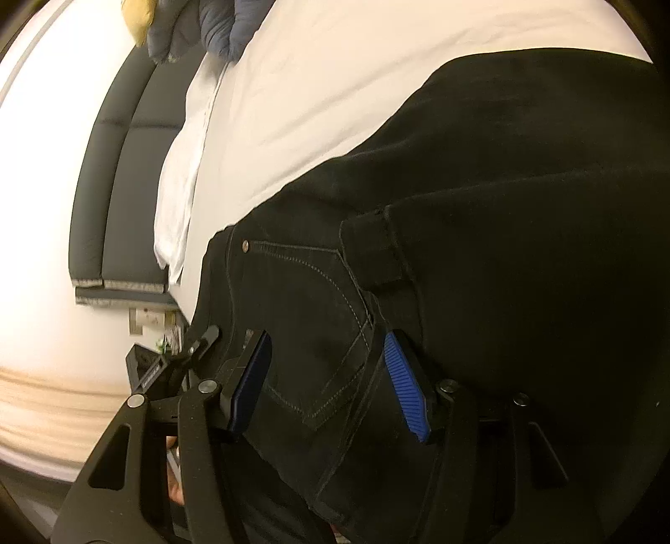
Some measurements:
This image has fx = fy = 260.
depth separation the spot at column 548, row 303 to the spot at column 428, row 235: 3.3 cm
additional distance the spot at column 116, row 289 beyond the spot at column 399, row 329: 92.9 cm
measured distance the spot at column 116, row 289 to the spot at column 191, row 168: 83.6 cm
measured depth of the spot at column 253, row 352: 10.1 cm
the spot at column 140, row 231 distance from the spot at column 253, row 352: 135.1 cm
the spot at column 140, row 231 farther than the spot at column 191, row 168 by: 23.1 cm
